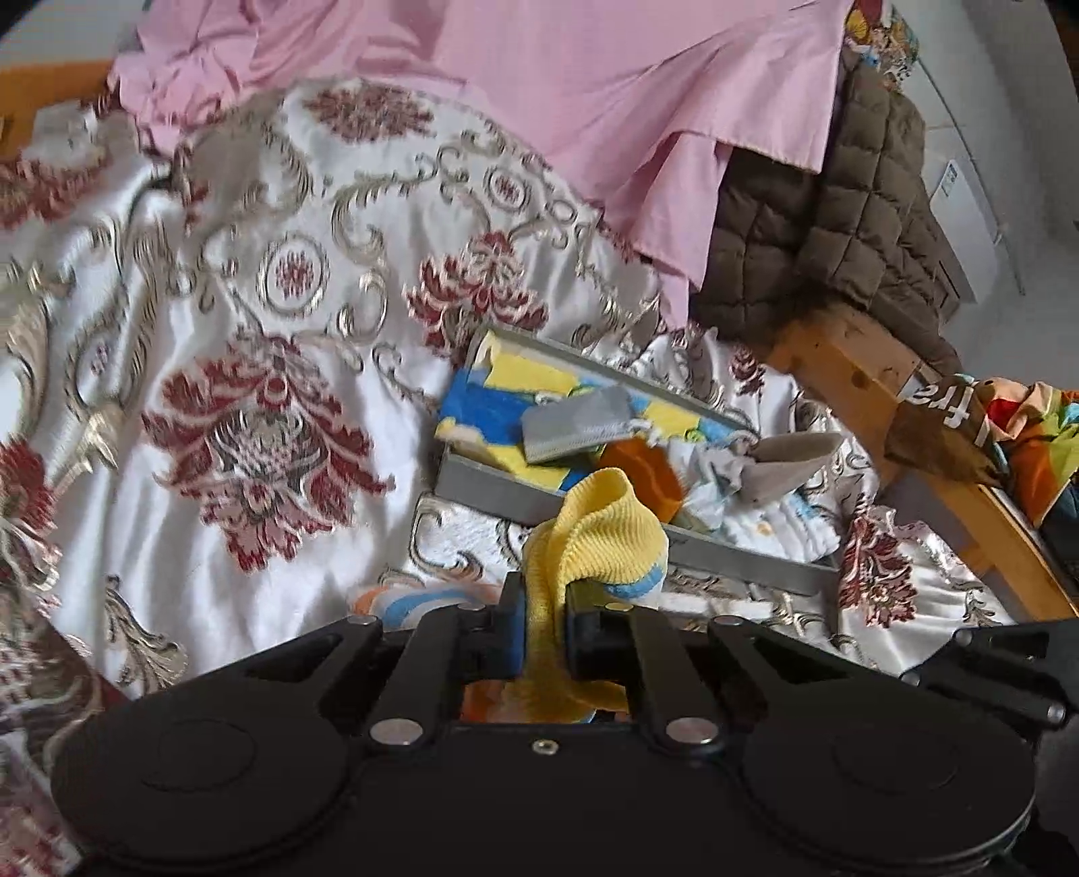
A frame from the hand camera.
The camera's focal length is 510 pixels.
**Question:** What is the distance between the camera and the brown quilted jacket @ (843, 223)?
**Answer:** 61.5 cm

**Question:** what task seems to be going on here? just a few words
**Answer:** sorting small clothes into a box

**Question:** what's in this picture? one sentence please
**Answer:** a black gripper holds a yellow ribbed cloth item in front of a shallow grey box of small colourful fabric items, on a shiny white bedspread with red and gold patterns.

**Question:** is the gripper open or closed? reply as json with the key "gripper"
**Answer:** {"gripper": "closed"}

